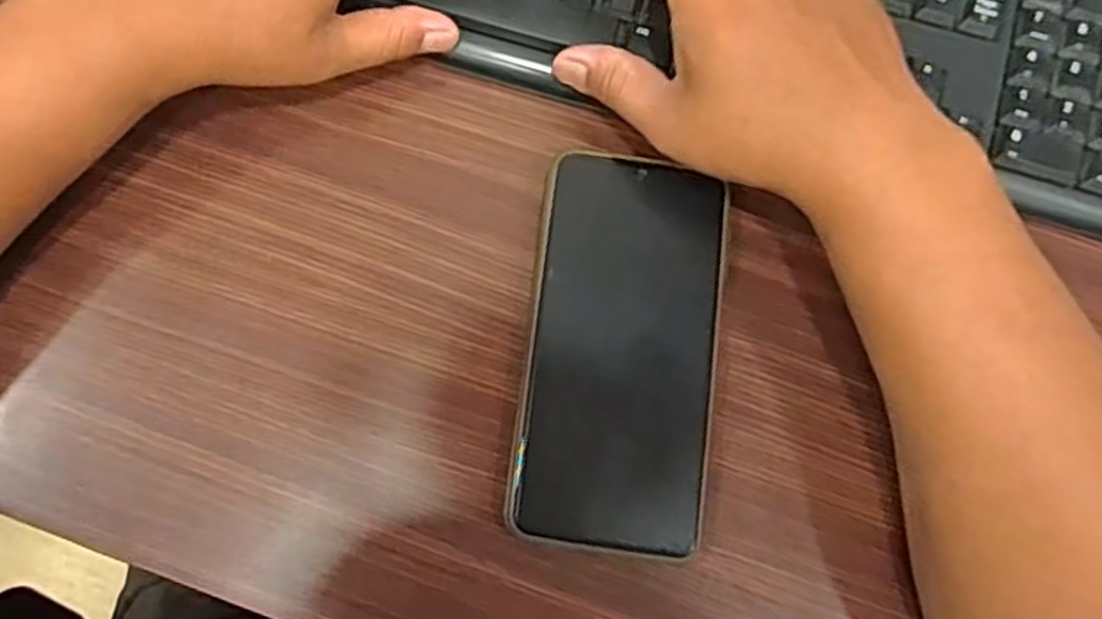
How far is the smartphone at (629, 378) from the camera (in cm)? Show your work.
Edge pixels: (650, 158), (600, 550)
Physical span parallel to the image plane ≈ 16.5 cm
Apparent span = √((650 - 600)² + (550 - 158)²) = 395 px
Focal length ≈ 850 px
Distance from the camera = focal length · physical span / apparent span = 850 · 16.5 / 395 = 35.5 cm
